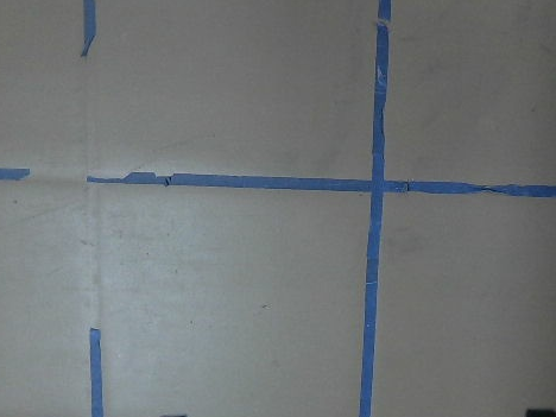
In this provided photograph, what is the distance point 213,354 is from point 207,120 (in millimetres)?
207

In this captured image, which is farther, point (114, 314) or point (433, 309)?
point (114, 314)

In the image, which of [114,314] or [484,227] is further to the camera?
[114,314]

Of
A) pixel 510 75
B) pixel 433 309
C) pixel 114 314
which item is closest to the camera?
pixel 510 75

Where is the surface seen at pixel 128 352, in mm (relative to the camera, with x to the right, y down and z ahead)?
(-135, 130, 506)

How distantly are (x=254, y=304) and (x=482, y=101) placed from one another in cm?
25.8

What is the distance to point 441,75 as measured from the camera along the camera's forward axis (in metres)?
0.45

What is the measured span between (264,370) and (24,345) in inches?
8.71

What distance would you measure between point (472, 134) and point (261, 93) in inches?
6.98

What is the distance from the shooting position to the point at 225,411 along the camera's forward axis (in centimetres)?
50.2

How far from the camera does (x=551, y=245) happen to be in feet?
1.48

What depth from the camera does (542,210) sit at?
1.477 feet

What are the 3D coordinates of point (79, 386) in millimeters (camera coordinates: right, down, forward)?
(-183, 164, 515)

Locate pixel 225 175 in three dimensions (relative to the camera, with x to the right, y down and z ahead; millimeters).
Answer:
(-45, -28, 477)

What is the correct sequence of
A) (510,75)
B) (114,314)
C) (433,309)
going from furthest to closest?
(114,314), (433,309), (510,75)

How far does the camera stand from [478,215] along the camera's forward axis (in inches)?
17.97

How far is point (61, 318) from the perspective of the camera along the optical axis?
0.51 m

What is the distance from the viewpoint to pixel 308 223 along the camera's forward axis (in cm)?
47.3

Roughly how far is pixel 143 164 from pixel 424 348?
0.29 m

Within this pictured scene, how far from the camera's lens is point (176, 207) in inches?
19.08

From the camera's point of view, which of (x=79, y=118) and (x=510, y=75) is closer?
(x=510, y=75)

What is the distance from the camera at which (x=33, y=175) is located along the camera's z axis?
0.49 m
